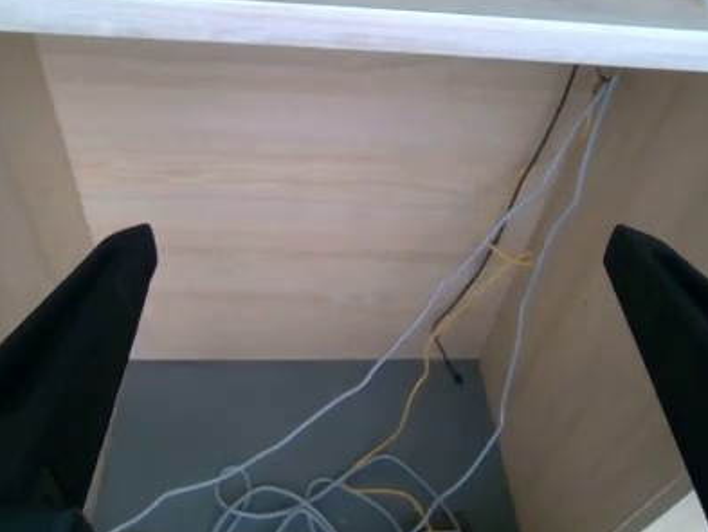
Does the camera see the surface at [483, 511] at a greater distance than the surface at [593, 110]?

yes

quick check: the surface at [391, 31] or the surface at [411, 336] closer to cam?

surface at [391, 31]

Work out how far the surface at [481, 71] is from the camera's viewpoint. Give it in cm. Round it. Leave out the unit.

84

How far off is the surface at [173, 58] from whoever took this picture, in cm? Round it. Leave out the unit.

79

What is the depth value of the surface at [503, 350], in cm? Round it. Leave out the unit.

119

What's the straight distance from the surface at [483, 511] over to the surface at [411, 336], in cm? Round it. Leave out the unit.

35

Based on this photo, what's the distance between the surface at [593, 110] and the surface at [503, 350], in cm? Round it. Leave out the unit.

51

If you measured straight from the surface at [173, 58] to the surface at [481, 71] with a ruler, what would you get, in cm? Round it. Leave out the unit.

41

